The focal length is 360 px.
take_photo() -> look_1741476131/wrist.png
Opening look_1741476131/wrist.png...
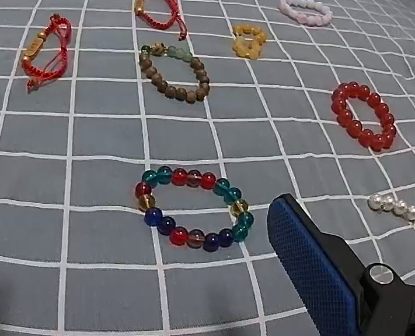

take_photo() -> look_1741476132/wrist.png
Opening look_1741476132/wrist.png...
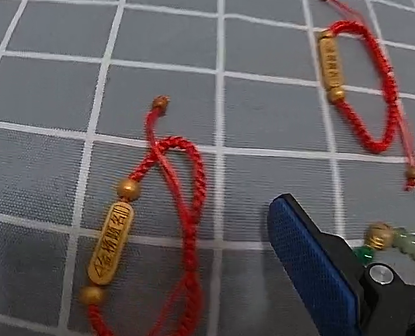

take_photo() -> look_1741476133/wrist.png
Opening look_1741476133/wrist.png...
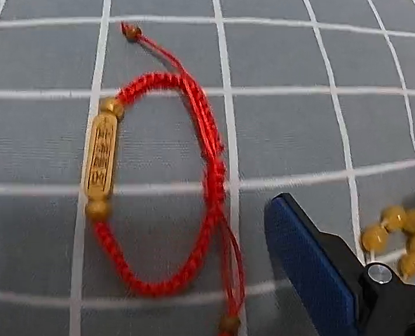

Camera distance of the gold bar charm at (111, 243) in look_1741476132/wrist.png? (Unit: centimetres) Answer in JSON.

{"answer_cm": 11}

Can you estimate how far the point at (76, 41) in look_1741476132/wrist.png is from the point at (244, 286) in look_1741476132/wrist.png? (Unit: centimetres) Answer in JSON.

{"answer_cm": 12}

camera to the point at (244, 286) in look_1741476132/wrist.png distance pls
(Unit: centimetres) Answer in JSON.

{"answer_cm": 12}

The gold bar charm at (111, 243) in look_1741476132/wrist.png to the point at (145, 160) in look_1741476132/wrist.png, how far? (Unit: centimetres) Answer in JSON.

{"answer_cm": 3}

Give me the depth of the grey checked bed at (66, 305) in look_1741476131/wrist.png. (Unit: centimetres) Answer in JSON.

{"answer_cm": 16}

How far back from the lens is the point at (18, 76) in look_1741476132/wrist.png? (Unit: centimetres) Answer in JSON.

{"answer_cm": 13}

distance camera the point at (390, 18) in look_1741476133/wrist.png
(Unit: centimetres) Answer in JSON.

{"answer_cm": 18}

